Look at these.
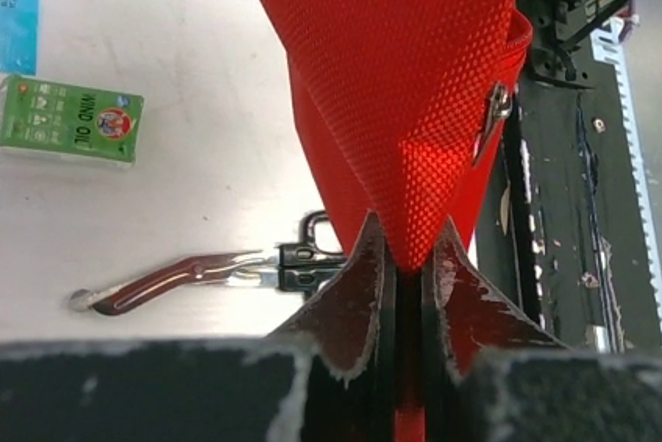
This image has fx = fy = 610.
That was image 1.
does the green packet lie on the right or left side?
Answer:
left
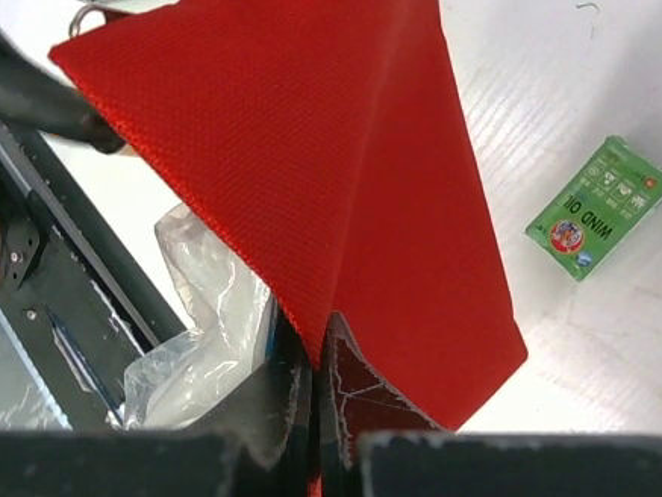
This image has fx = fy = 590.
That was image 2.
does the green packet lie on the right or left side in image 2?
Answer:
right
